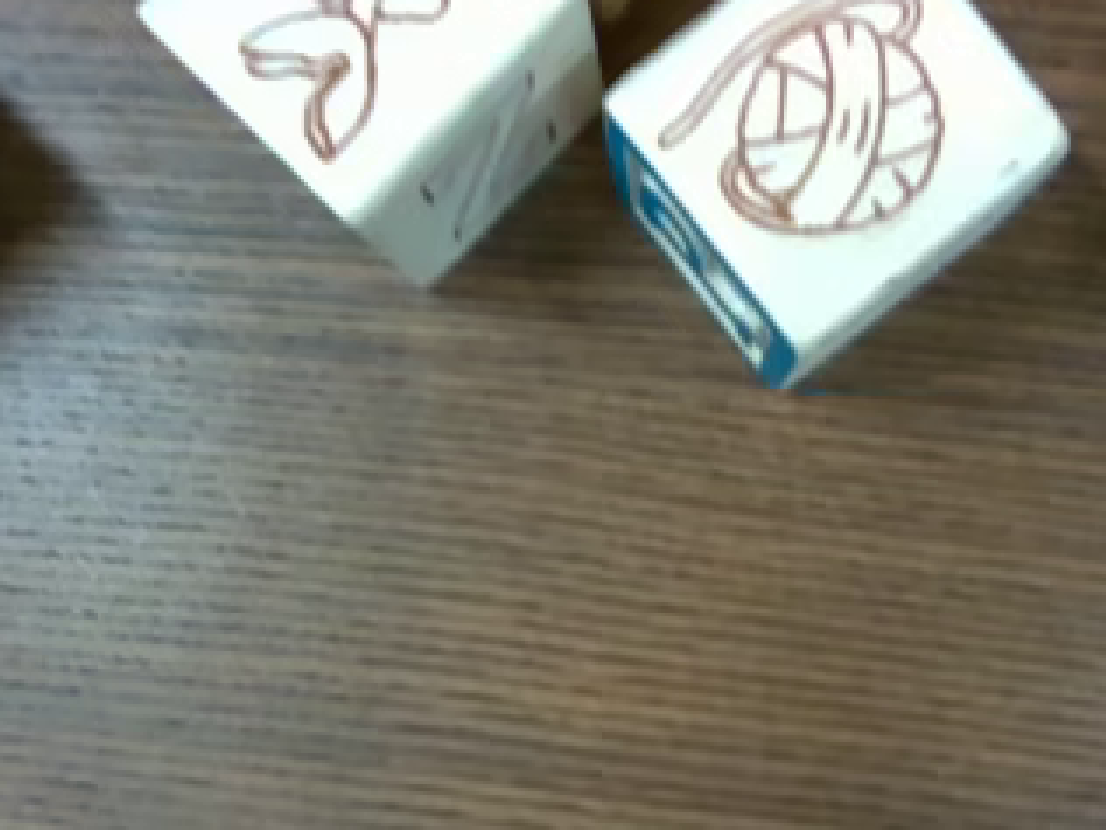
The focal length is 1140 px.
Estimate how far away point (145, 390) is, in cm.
13.6
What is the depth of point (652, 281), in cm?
13.0
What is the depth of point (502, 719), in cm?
13.4
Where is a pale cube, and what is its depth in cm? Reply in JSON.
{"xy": [838, 134], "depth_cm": 9.9}
